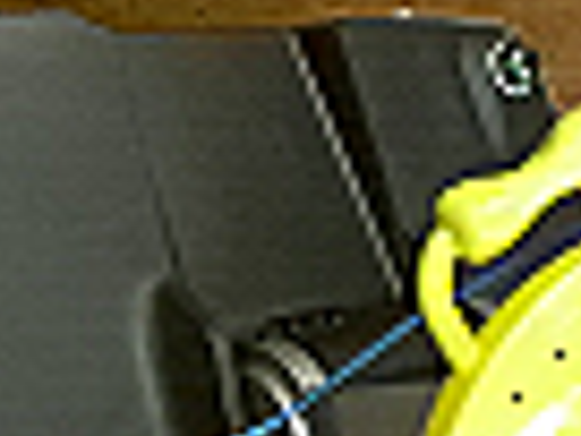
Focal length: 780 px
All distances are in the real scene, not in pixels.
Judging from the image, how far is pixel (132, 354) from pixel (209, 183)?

156 mm.

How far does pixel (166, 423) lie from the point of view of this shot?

440 mm.

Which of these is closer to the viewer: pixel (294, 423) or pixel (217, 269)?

Pixel (294, 423).

